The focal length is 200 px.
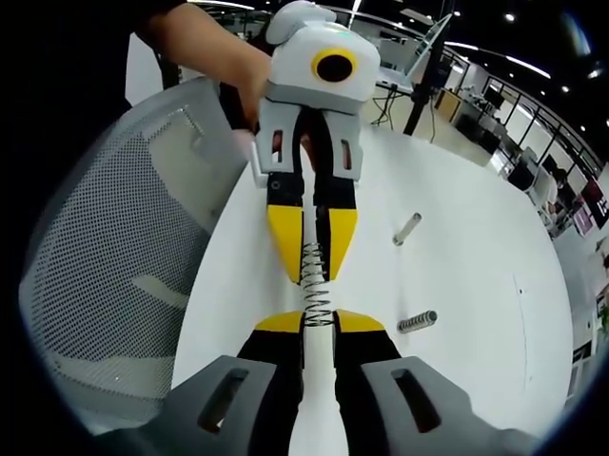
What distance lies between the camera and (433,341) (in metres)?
0.184

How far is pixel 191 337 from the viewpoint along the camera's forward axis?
0.156m

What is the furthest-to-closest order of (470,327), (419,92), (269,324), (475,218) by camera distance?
(419,92) > (475,218) > (470,327) > (269,324)

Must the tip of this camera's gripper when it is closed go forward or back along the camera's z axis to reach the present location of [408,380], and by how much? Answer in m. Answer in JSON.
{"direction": "back", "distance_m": 0.080}

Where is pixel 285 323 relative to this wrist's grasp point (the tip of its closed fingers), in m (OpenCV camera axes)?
(-0.017, -0.013, -0.034)

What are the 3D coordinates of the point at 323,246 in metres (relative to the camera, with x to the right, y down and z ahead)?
(0.007, 0.014, 0.132)

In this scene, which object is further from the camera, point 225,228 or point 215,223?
point 215,223

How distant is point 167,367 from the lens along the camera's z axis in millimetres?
148

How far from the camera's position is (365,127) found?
496 millimetres

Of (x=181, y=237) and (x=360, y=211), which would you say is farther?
(x=360, y=211)

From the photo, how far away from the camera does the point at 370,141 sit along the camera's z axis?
1.465 feet

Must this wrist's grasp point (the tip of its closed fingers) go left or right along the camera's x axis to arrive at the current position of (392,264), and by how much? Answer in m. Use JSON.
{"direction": "right", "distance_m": 0.101}

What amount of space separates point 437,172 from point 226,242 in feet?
1.577

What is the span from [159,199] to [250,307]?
0.160 metres

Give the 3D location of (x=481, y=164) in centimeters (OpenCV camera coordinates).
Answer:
(310.6, -111.7, 262.4)

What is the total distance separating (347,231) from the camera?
0.130 metres

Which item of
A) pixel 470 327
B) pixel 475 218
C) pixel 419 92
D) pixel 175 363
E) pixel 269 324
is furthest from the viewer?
pixel 419 92

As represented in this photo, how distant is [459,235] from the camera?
301mm

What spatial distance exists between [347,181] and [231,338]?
17.9 centimetres

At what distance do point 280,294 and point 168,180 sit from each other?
18.7cm

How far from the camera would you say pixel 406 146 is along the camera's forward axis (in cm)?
47.2

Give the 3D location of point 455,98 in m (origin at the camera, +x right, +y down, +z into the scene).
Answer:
(3.357, -2.985, 3.123)

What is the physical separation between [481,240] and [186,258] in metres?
0.506

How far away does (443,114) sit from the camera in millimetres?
3611

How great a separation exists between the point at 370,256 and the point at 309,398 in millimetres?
183

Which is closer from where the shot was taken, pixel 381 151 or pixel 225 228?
pixel 225 228

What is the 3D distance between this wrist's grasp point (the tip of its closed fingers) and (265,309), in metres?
0.087
